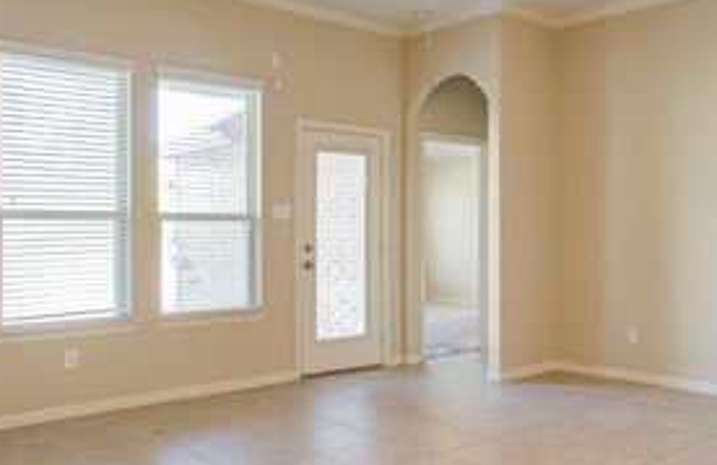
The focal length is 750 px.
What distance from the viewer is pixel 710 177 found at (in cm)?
520

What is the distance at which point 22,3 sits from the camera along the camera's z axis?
5.05 meters

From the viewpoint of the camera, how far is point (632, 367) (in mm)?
5745

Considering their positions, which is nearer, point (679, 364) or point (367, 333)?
point (679, 364)

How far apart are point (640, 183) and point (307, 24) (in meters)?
2.99

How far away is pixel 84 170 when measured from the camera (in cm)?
530

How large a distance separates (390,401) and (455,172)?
7.37m

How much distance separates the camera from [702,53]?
17.2 ft

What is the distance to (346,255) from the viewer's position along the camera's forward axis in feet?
21.6

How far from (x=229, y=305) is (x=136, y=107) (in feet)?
5.18

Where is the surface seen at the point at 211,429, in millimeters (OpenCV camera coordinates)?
(-856, 1208, 4782)

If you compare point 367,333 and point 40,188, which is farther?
point 367,333

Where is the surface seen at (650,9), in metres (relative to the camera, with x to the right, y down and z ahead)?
(2.30, -1.75, 5.60)

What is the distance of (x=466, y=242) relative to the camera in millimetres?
12000

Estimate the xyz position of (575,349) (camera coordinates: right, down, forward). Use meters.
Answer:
(1.88, 1.00, 6.20)

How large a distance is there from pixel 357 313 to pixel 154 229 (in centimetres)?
192

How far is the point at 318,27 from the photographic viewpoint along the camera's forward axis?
20.8 ft

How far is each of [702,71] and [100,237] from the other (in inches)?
174

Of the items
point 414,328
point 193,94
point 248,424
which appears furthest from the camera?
point 414,328

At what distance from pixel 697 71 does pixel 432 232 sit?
786cm

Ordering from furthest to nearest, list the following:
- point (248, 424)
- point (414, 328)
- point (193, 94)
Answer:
point (414, 328)
point (193, 94)
point (248, 424)

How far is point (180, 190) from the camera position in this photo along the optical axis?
5.71 m
